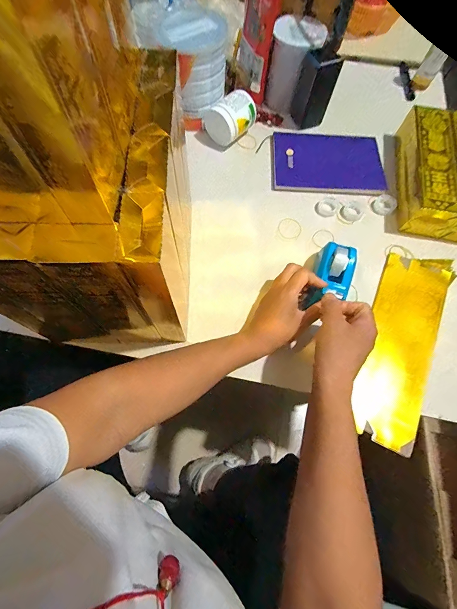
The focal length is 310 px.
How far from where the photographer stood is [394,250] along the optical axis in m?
0.559

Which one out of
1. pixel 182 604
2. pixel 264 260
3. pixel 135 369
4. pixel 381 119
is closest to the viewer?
pixel 182 604

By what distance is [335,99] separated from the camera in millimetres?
682

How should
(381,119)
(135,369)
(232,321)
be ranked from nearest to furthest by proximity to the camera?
(135,369)
(232,321)
(381,119)

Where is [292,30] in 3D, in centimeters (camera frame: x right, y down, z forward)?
(11.7, -51.8, 57.5)

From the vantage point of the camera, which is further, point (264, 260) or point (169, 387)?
point (264, 260)

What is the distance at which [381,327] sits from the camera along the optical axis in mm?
508

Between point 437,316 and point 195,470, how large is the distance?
2.152 ft

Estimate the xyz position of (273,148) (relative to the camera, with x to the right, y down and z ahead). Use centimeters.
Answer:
(9.0, -31.9, 62.7)

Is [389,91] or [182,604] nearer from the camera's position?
[182,604]

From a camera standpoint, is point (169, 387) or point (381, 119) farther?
point (381, 119)

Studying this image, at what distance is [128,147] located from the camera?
0.904 ft

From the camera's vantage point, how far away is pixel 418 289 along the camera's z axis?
0.530 metres

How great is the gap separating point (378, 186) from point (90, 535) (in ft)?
2.195

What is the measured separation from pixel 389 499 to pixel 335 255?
47.0cm

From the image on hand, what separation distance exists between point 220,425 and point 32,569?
80.1 centimetres

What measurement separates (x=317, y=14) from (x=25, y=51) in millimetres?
566

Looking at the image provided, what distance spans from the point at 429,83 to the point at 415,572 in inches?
38.24

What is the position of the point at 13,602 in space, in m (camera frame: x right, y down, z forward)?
(-0.101, 0.139, 0.143)

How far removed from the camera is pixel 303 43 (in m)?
0.561

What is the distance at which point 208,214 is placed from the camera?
1.863 feet

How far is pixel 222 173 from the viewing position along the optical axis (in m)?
0.608

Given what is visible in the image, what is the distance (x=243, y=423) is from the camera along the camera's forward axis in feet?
3.013
